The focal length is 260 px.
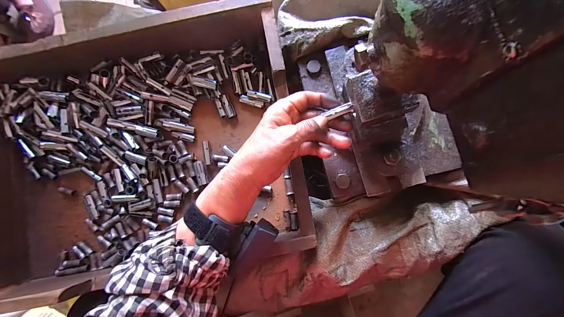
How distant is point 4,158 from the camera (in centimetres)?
39.3

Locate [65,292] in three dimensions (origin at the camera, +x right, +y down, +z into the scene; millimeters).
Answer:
(-266, 165, 322)

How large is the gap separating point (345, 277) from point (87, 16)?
572mm

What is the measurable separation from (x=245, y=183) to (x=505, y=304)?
314mm

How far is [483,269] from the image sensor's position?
0.31m

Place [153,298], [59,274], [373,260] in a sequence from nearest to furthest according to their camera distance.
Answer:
1. [153,298]
2. [373,260]
3. [59,274]

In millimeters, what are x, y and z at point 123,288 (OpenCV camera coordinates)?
(-155, 127, 254)

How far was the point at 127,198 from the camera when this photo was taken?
38.5cm

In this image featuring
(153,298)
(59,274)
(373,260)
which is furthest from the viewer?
(59,274)

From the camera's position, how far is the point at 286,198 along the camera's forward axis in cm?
39.2

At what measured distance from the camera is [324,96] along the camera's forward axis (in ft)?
1.01

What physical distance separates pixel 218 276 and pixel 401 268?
25.3 centimetres

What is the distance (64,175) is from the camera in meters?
0.41

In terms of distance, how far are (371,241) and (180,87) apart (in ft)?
1.19

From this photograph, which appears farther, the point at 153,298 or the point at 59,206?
the point at 59,206

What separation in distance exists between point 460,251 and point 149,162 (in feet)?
1.47

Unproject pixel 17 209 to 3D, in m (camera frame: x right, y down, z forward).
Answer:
(-0.392, 0.076, 0.388)

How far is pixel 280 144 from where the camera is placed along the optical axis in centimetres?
26.7

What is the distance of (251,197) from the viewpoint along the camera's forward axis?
11.58 inches

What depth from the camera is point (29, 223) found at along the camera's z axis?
39.6cm

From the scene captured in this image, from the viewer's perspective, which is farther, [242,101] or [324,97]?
[242,101]

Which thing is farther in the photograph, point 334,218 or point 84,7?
point 84,7

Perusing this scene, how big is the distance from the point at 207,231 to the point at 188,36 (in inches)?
11.40
